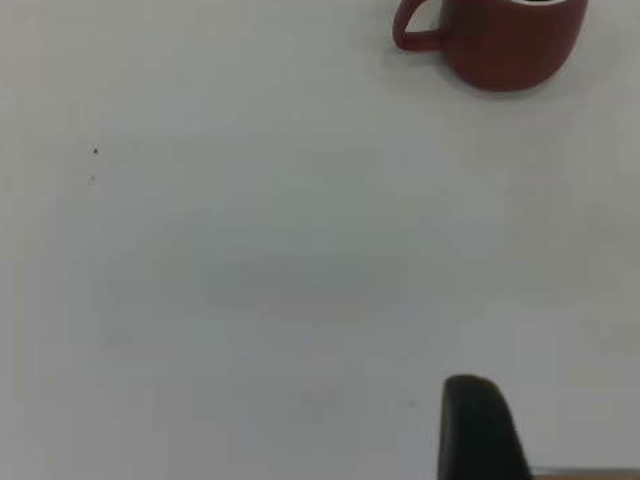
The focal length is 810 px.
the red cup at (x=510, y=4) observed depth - 49.8 centimeters.
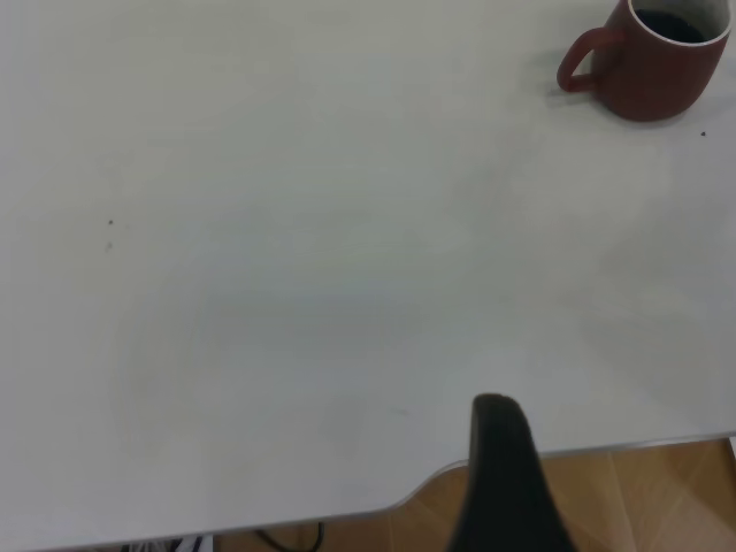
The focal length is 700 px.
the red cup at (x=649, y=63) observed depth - 52.6 centimeters.
